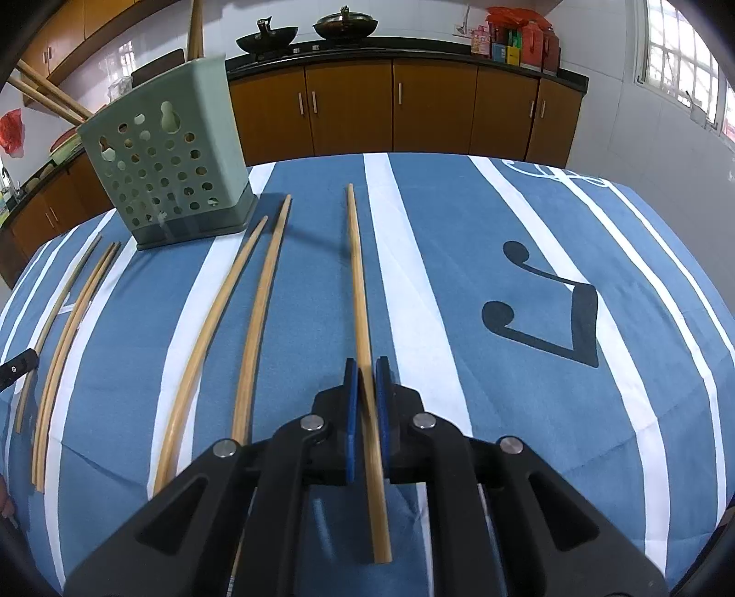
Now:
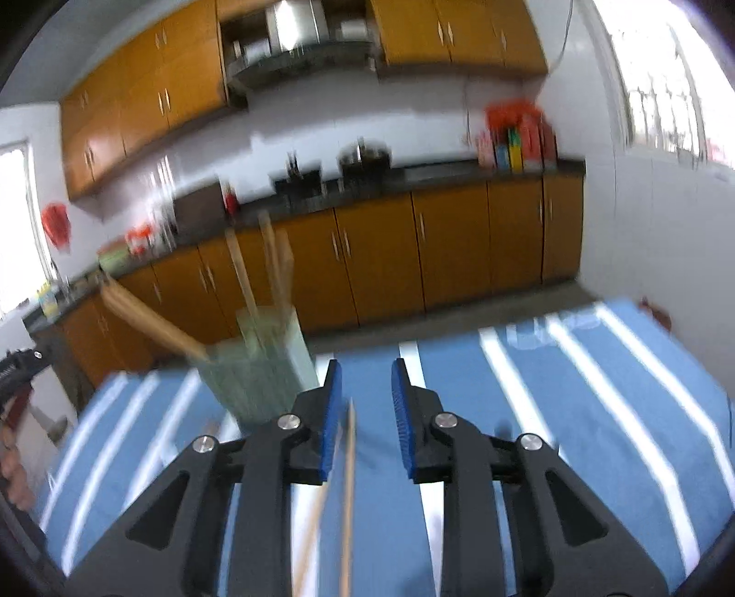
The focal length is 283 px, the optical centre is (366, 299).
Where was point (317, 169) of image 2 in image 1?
[291, 31]
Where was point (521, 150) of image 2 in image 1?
[520, 51]
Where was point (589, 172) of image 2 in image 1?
[590, 91]
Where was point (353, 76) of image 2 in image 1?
out of view
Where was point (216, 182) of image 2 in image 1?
[179, 52]
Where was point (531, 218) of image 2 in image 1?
[520, 112]
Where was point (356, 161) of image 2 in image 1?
[336, 21]
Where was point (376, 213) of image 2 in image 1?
[351, 73]
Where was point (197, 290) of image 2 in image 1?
hidden
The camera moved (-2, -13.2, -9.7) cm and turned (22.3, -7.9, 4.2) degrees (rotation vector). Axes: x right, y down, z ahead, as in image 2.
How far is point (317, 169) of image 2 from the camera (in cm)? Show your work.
Same point in image 1: (291, 31)
Lens distortion: too large to triangulate
Depth by eye ≈ 144.3 cm
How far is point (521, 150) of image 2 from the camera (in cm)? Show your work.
Same point in image 1: (520, 51)
Lens distortion: too large to triangulate
Depth by eye ≈ 146.4 cm
